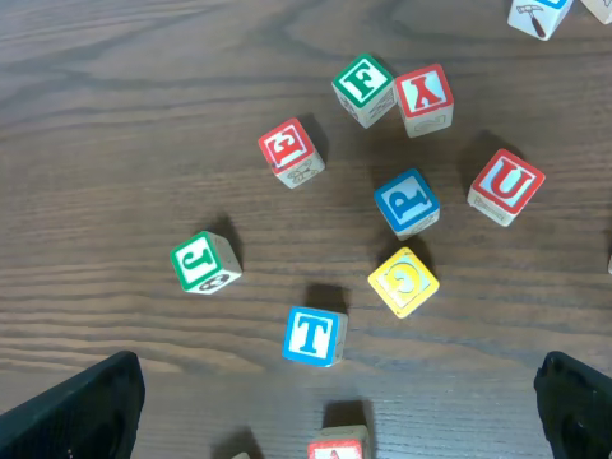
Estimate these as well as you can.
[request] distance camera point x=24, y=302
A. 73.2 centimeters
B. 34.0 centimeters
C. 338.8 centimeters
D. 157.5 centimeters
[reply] B.
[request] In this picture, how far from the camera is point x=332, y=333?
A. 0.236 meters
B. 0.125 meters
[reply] A.
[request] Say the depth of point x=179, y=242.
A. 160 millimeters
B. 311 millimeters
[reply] B.
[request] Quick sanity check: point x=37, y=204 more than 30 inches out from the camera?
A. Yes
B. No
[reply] B.
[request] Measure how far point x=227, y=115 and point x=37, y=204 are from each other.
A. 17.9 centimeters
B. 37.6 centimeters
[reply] A.
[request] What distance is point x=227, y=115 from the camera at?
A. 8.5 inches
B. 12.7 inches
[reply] B.
